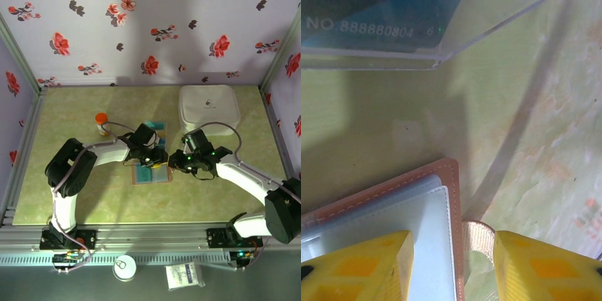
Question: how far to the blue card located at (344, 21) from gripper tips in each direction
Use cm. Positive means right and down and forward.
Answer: -2.6, -7.1, -0.4

